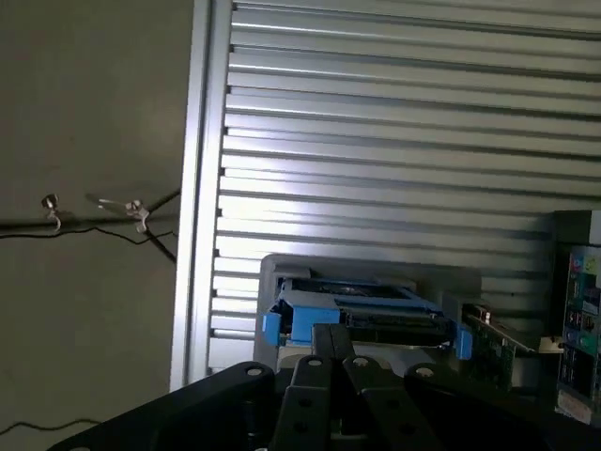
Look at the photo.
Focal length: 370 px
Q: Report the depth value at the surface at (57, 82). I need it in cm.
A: about 125.4 cm
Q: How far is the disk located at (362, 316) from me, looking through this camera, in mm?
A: about 213 mm
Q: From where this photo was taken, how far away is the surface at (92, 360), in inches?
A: about 49.6 in
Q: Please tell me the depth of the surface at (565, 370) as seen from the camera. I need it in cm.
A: about 34.6 cm
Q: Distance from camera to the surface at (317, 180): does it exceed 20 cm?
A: yes
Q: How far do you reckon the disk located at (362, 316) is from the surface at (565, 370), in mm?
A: about 267 mm
